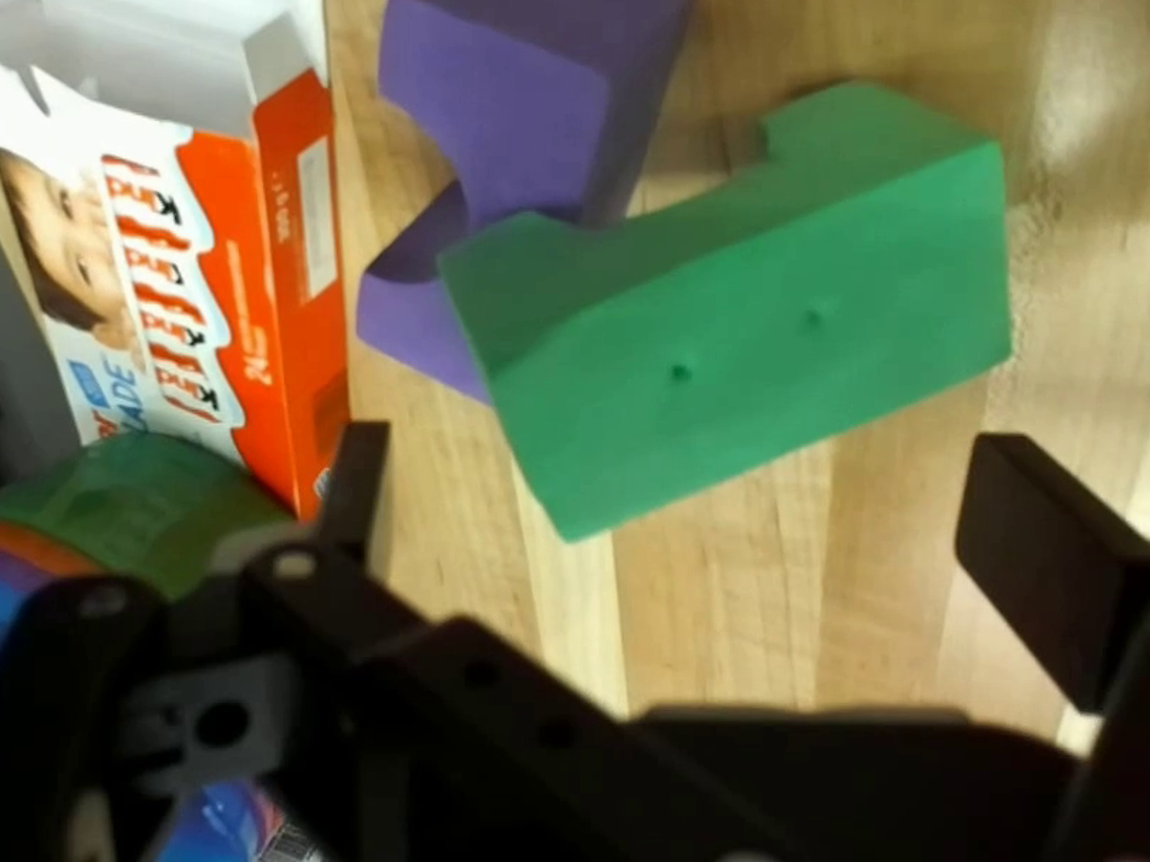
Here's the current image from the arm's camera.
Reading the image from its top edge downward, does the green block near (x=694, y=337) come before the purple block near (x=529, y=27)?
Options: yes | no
no
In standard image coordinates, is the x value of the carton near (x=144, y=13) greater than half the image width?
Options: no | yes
no
